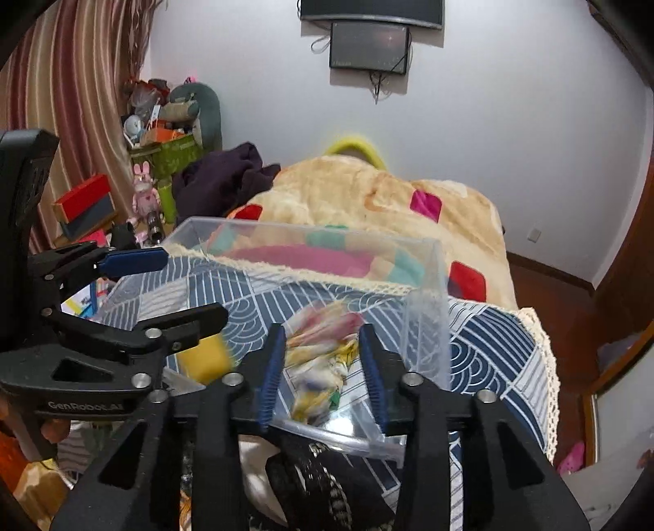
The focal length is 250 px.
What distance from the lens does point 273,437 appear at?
0.097 meters

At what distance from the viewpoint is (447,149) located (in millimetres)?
1139

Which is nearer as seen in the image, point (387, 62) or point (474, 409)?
point (474, 409)

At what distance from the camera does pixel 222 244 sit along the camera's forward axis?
0.859 feet

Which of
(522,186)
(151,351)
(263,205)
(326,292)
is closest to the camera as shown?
(151,351)

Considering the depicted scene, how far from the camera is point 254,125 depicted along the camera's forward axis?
138.5 centimetres

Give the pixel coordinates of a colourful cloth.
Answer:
[323,347]

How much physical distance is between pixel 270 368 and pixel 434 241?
0.163 meters

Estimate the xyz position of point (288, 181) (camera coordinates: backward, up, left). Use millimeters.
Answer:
(-690, 256, 88)

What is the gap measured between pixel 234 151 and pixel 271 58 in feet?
3.089

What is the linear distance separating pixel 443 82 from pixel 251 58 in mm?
1111

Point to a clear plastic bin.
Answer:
[424, 302]

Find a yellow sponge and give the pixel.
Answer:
(204, 358)

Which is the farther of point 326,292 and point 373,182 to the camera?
point 373,182

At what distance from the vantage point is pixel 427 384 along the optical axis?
72 millimetres

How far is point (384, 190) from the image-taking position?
0.621 meters

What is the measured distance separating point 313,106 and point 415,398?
1.512m

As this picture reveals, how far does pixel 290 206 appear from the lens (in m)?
0.607

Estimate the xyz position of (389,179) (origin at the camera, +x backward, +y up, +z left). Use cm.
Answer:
(-64.6, 25.2, -19.2)

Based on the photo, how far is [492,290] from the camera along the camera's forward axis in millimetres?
423
